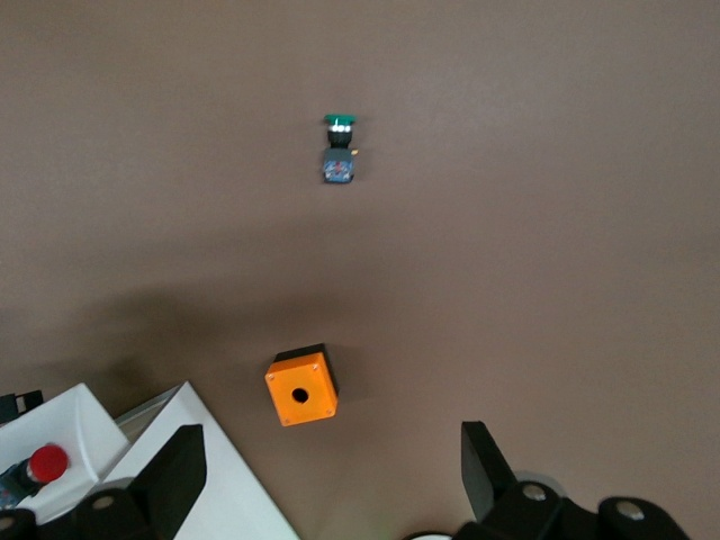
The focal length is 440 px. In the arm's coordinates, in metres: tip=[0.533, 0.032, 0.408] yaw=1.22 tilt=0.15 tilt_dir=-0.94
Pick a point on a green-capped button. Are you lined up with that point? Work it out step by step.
Green-capped button: at (339, 152)
Going straight down, the gripper lands at: (377, 241)
Error right in the image ≈ -0.044 m
Error up in the image ≈ 0.112 m
Image right, in the arm's axes = (cos(yaw), sin(yaw)) = (cos(1.22), sin(1.22)) = (0.344, 0.939)
Image up, in the arm's axes = (-sin(yaw), cos(yaw)) = (-0.939, 0.344)
Move = error right × image right + error up × image up = -0.044 × (0.344, 0.939) + 0.112 × (-0.939, 0.344) = (-0.120, -0.003) m
Target = tip + move = (0.533, 0.032) + (-0.120, -0.003) = (0.413, 0.029) m
Distance to move = √((-0.120)² + (-0.003)²) = 0.120 m
Lined up (within 0.02 m)? 0.120 ≥ 0.02, so no
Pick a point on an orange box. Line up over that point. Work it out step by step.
Orange box: at (302, 388)
Going straight down, the gripper lands at: (377, 241)
Error right in the image ≈ -0.097 m
Error up in the image ≈ -0.184 m
Image right, in the arm's axes = (cos(yaw), sin(yaw)) = (cos(1.22), sin(1.22)) = (0.344, 0.939)
Image up, in the arm's axes = (-sin(yaw), cos(yaw)) = (-0.939, 0.344)
Move = error right × image right + error up × image up = -0.097 × (0.344, 0.939) + (-0.184) × (-0.939, 0.344) = (0.139, -0.154) m
Target = tip + move = (0.533, 0.032) + (0.139, -0.154) = (0.672, -0.122) m
Distance to move = √(0.139² + (-0.154)²) = 0.207 m
Already lined up (within 0.02 m)? 0.207 ≥ 0.02, so no
